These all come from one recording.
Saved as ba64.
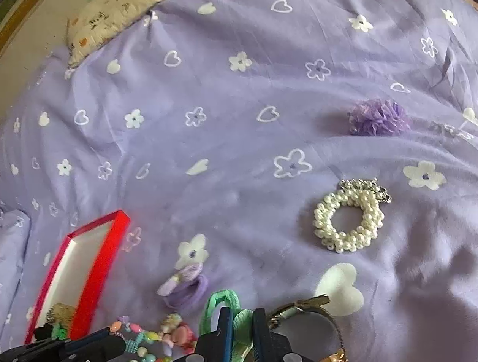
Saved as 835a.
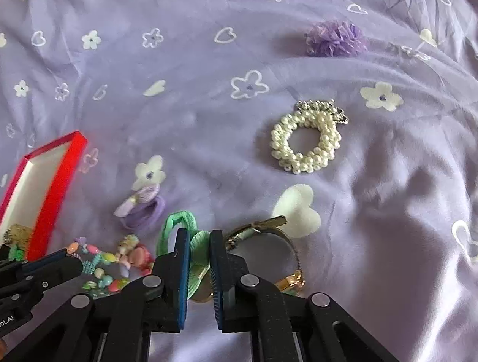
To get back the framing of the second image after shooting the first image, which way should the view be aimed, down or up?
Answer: down
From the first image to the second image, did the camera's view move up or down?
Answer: down
